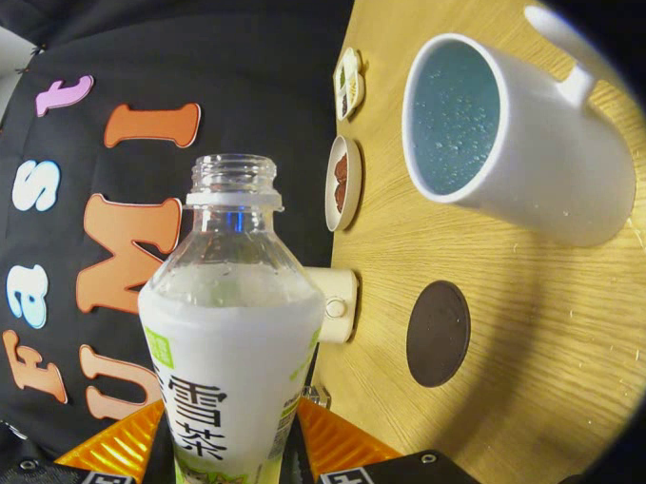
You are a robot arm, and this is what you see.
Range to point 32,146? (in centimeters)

roughly 68.5 cm

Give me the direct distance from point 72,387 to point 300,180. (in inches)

roughly 38.2 in

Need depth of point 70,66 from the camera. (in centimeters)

roughly 72.9 cm

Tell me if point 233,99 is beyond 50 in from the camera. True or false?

false

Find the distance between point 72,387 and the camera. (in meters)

roughly 0.617 m

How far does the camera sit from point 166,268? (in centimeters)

roughly 8.1 cm

